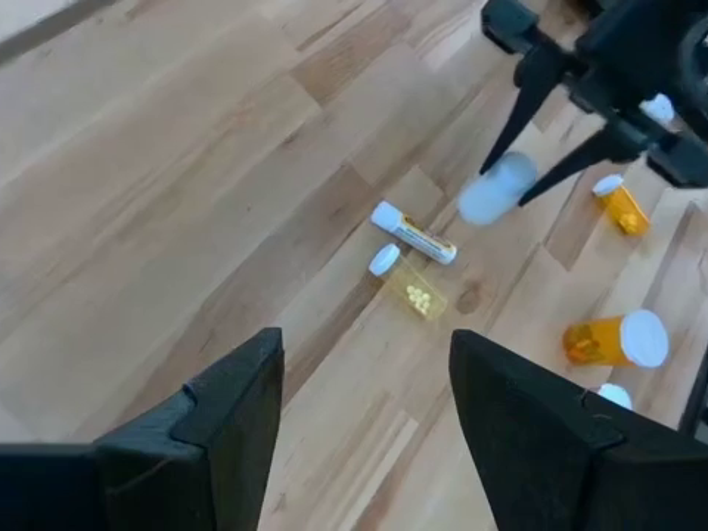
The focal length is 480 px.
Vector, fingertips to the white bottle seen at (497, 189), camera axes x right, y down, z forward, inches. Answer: 4.6, -3.1, 9.9
